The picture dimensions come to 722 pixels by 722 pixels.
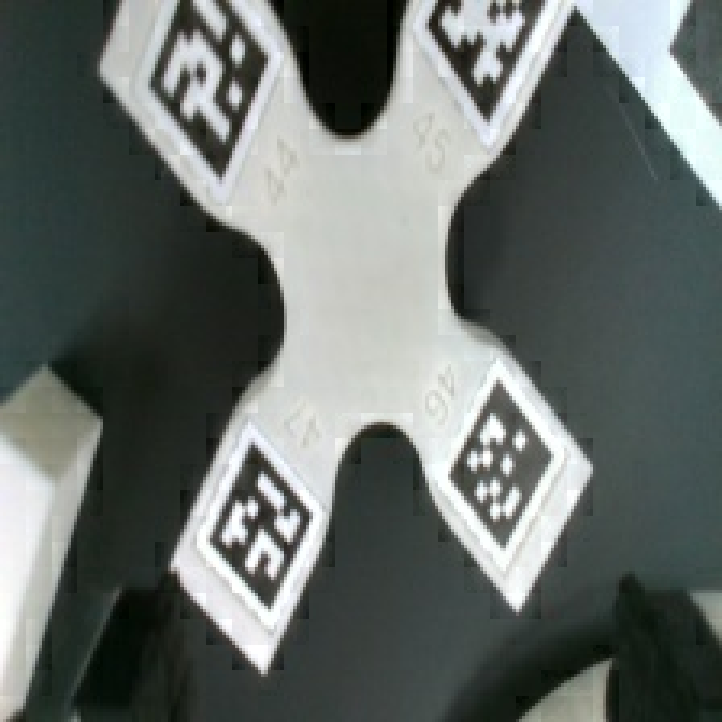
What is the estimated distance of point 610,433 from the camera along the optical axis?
179mm

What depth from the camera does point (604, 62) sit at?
16.0 cm

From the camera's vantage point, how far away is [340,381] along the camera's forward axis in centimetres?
13.0

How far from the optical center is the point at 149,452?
0.567 ft

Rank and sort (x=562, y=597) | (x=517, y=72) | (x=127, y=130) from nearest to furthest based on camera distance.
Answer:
(x=517, y=72)
(x=127, y=130)
(x=562, y=597)

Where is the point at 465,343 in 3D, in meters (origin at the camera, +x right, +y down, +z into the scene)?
(0.025, -0.002, 0.129)

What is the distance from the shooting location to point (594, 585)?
188mm

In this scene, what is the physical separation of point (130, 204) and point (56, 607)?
3.41 inches

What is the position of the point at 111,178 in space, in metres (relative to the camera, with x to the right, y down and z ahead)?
(-0.079, -0.031, 0.159)

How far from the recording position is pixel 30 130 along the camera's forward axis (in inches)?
6.12

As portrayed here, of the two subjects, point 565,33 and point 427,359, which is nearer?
point 427,359

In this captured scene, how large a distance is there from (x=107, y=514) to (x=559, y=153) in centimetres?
16.5

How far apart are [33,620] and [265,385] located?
0.10 m

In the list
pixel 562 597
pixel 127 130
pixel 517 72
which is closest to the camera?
pixel 517 72

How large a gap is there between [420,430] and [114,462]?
108 millimetres

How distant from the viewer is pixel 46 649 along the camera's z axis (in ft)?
0.60

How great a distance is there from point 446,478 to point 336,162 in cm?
5.4

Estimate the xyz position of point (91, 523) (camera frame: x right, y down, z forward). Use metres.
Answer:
(-0.094, 0.033, 0.176)

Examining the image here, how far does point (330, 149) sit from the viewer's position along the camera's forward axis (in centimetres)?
12.2

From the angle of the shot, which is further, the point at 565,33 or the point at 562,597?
the point at 562,597

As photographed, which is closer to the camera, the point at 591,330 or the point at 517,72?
the point at 517,72

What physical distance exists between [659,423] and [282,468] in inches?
5.26

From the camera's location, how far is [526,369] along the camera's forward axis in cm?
17.4
